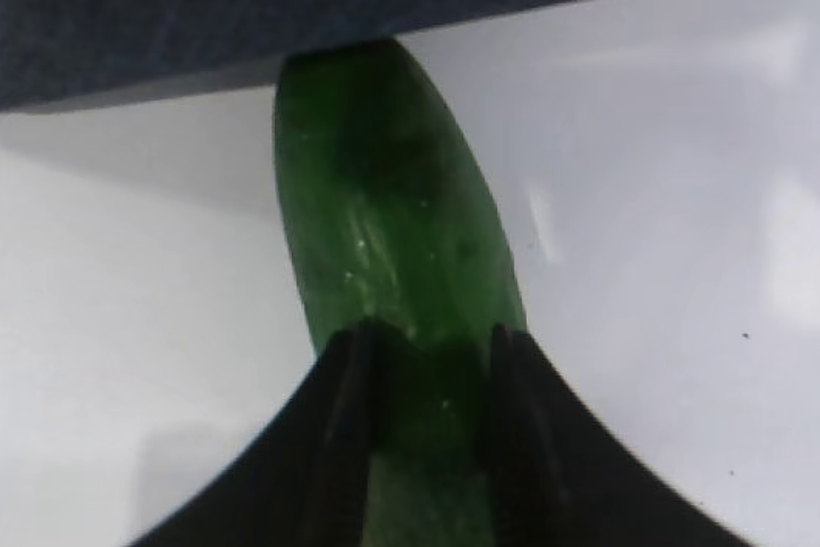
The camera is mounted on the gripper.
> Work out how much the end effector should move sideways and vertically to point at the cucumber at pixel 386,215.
left by 6 mm, up by 27 mm
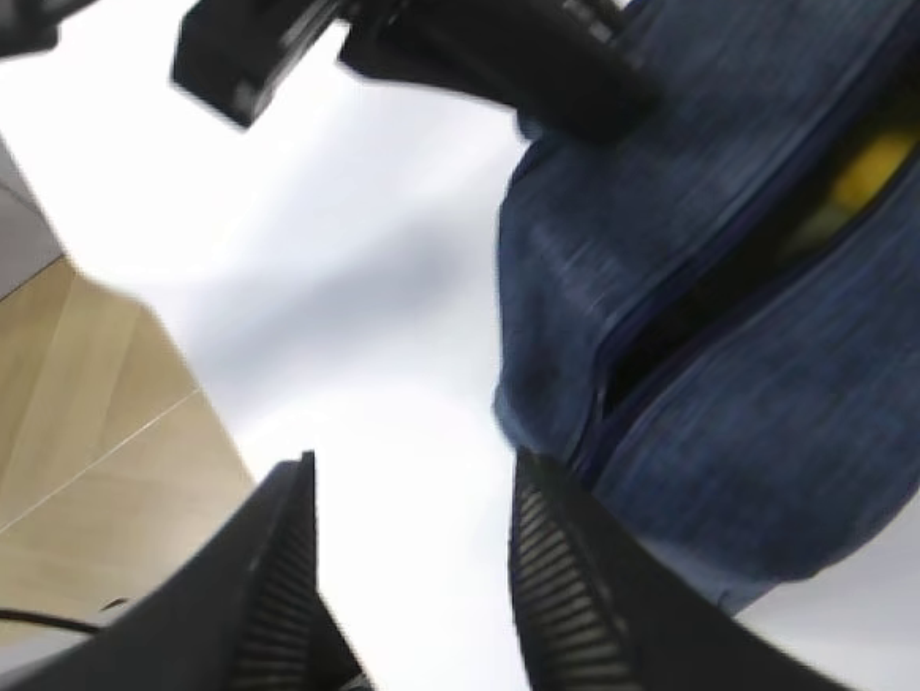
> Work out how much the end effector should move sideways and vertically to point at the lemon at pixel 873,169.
right by 97 mm, up by 38 mm
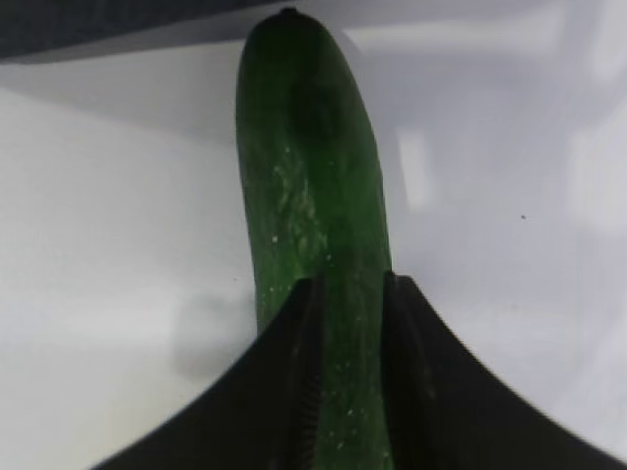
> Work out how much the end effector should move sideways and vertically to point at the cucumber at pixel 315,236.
left by 8 mm, up by 16 mm
